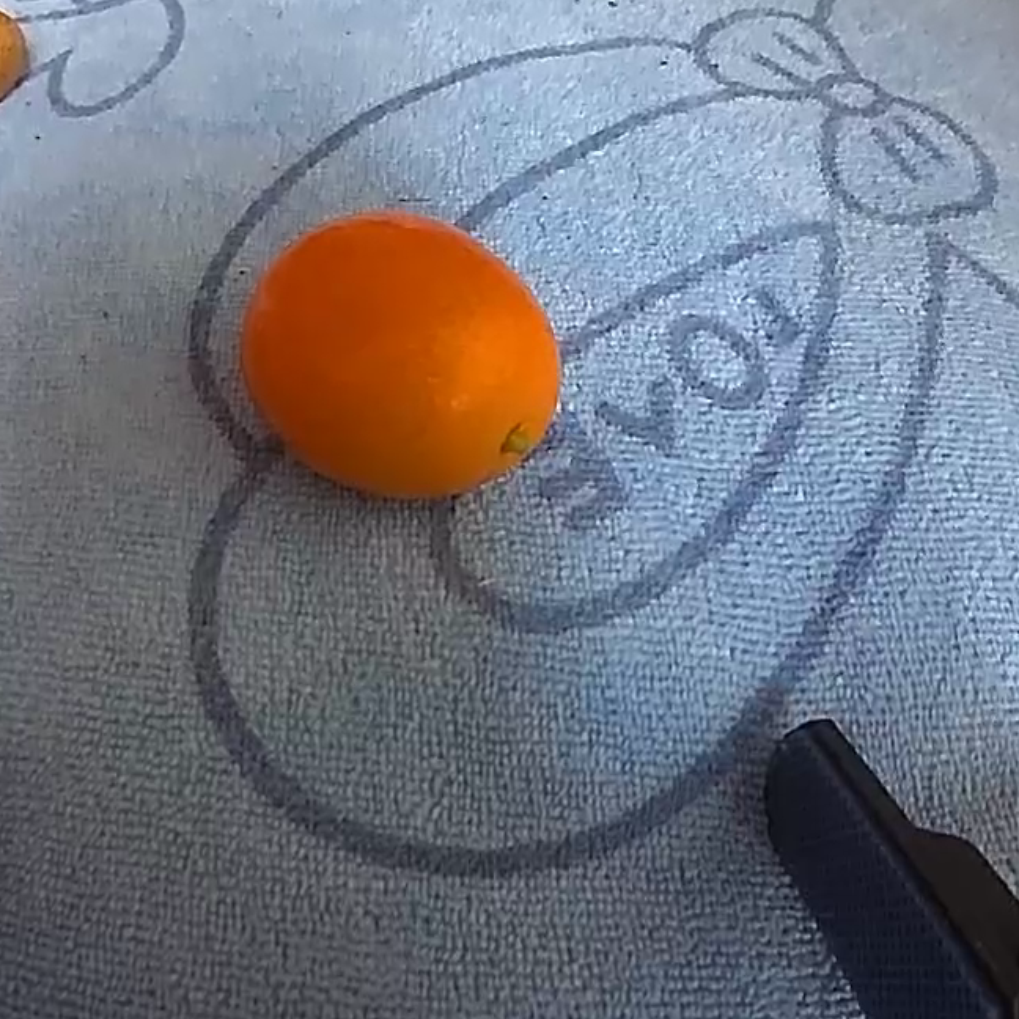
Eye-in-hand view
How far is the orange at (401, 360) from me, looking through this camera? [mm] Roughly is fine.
112
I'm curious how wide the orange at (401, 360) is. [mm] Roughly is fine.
36
